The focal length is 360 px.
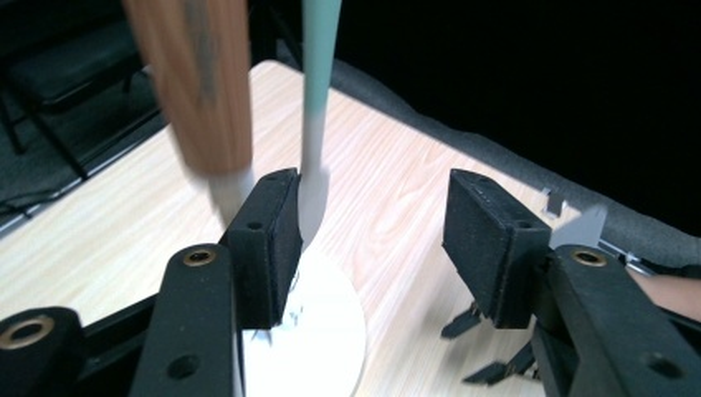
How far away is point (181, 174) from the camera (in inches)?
18.85

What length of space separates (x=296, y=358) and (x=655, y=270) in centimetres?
140.2

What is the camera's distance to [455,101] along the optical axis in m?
1.225

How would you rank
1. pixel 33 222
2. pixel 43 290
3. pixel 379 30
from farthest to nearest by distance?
pixel 379 30
pixel 33 222
pixel 43 290

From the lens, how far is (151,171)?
475 mm

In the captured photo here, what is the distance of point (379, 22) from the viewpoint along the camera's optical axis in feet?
3.806

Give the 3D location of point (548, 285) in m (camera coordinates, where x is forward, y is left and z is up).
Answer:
(0.076, -0.042, -0.018)

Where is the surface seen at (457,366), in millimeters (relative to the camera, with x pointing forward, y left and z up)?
(380, -113, -178)

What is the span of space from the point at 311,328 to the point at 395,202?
8.19 inches

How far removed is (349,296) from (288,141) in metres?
0.259

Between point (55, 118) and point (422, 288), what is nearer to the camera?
point (422, 288)

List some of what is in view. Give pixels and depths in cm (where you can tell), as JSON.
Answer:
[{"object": "spatula", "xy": [311, 199]}, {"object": "wooden handle", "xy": [199, 81], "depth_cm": 8.5}]

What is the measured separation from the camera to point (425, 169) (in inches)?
21.45

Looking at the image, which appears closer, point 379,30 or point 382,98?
point 379,30

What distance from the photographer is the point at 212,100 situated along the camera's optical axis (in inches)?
3.54

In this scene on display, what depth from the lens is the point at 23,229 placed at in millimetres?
403

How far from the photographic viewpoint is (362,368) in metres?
0.366

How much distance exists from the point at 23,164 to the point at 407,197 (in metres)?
1.332
